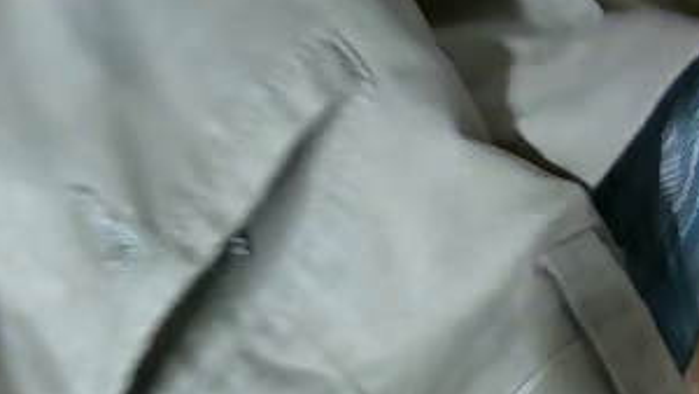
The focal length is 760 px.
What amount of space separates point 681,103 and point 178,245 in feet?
0.40

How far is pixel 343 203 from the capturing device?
0.574 ft

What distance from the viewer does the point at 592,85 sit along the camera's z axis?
150 millimetres

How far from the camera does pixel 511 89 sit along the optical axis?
164 millimetres

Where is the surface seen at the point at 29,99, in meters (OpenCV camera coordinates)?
(-0.090, -0.027, 0.216)

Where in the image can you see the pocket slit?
(173, 332)

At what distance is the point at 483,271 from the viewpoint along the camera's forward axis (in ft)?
0.50

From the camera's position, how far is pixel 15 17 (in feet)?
0.71

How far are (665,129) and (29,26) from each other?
0.548 feet

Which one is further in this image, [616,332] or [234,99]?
[234,99]

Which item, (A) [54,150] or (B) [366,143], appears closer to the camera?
(B) [366,143]

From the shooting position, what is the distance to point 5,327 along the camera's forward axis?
24.2 centimetres

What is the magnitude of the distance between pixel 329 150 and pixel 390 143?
0.02m

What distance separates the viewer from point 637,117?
5.53 inches

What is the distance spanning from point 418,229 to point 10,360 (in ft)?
0.51

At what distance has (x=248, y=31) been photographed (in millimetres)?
183

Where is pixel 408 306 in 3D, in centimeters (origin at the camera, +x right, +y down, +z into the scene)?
(1.3, 2.4, 16.5)
